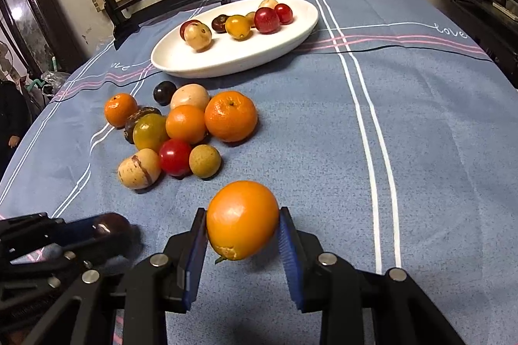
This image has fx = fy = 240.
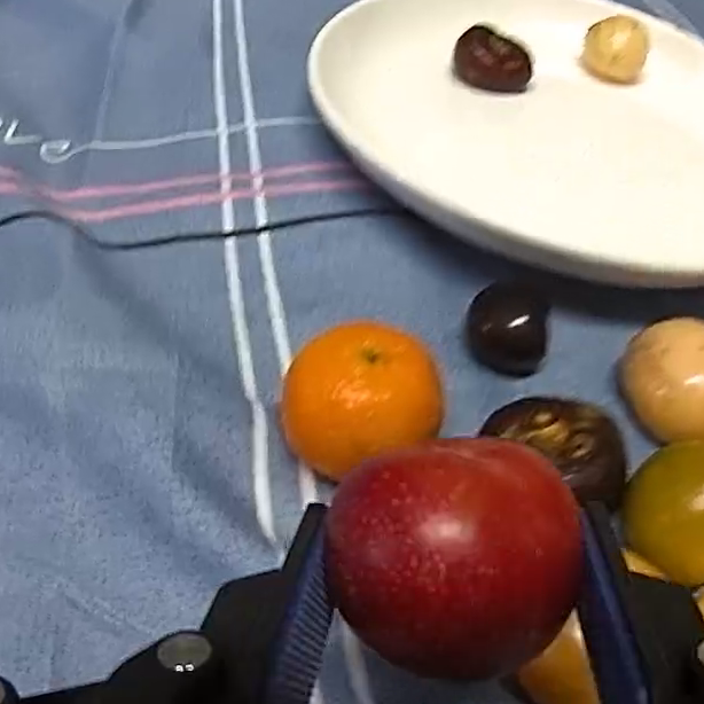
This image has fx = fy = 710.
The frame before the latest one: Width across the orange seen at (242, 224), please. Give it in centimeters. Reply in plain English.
Roughly 3.4 cm.
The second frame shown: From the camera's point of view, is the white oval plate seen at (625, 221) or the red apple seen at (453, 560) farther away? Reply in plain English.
The white oval plate is deeper.
